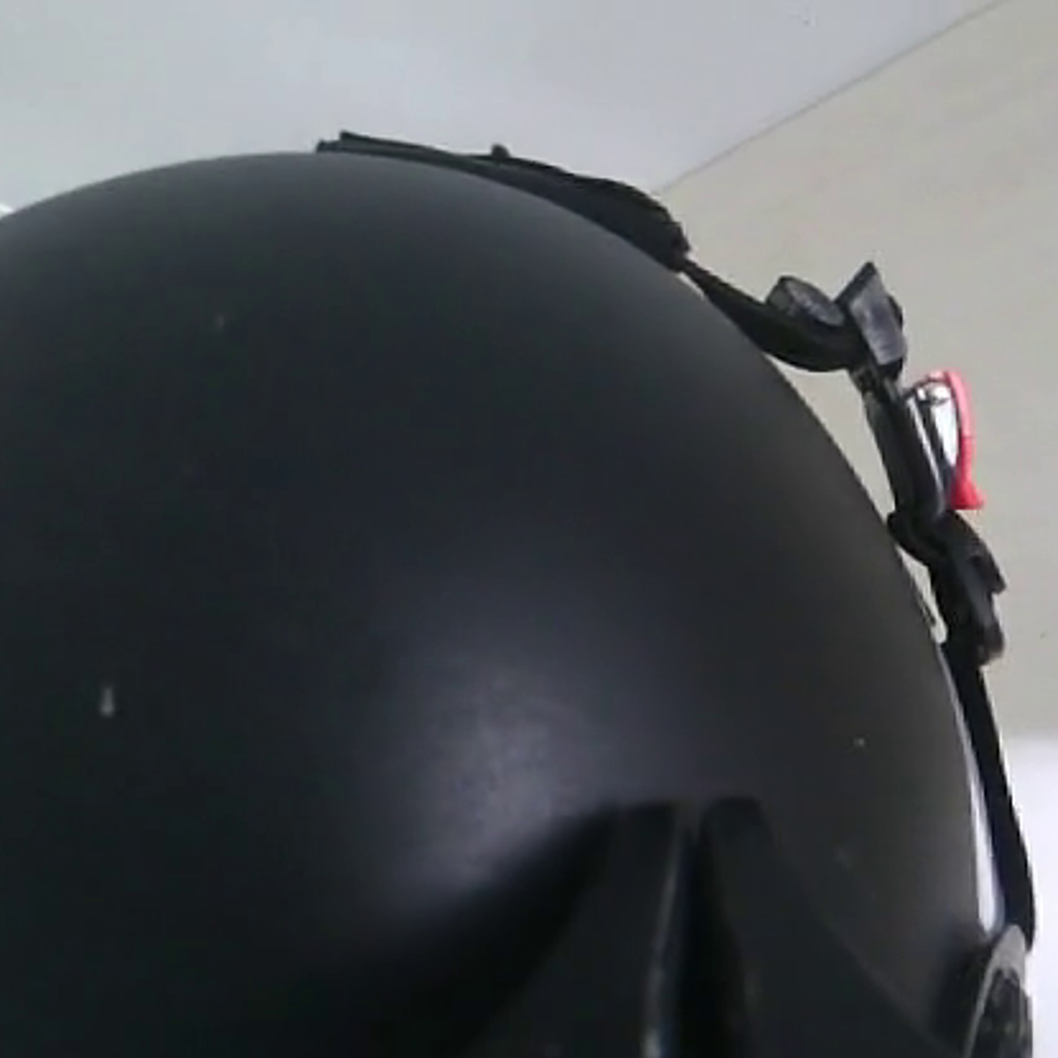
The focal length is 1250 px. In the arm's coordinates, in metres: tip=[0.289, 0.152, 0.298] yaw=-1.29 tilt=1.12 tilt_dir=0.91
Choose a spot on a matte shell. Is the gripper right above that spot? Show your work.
Matte shell: at (342, 511)
Going straight down, the gripper lands at: (686, 895)
Gap right in the picture ~ 0.001 m
Gap up in the picture ~ 0.026 m
Picture right, in the arm's axes = (cos(yaw), sin(yaw)) = (cos(-1.29), sin(-1.29)) = (0.277, -0.961)
Picture up, in the arm's axes = (-sin(yaw), cos(yaw)) = (0.961, 0.277)
Move = gap right * picture right + gap up * picture up = 0.001 * (0.277, -0.961) + 0.026 * (0.961, 0.277) = (0.025, 0.006) m
Goal = tip + move = (0.289, 0.152) + (0.025, 0.006) = (0.314, 0.158) m
Length of the move = sqrt(0.025**2 + 0.006**2) = 0.026 m
Lined up (within 0.02 m)? 0.026 >= 0.02, so no
